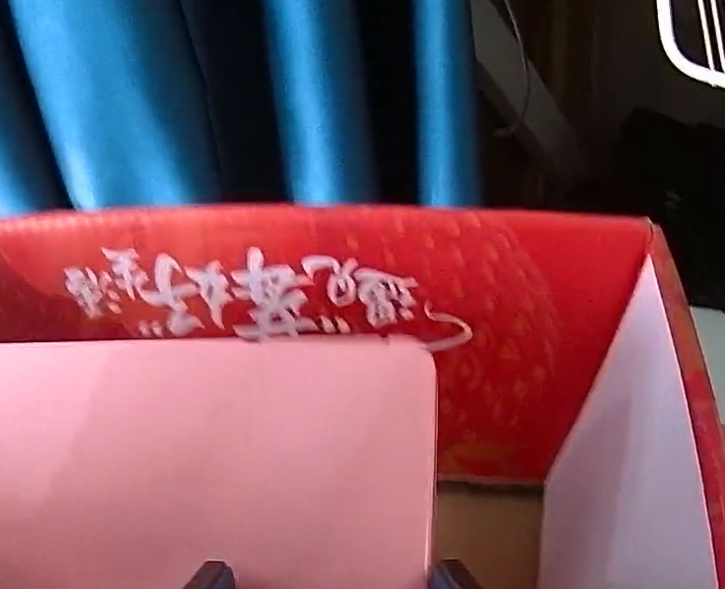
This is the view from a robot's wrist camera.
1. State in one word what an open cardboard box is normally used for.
Storage
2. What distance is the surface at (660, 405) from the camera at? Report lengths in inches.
About 6.9 in.
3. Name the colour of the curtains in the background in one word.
Blue
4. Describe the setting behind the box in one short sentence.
Shiny curtains hang behind the box, next to a dark, cluttered area.
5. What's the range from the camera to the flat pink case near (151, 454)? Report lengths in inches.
About 6.2 in.
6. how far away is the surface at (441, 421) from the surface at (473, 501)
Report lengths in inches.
About 1.5 in.
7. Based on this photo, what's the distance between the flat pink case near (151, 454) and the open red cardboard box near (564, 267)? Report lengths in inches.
About 5.5 in.
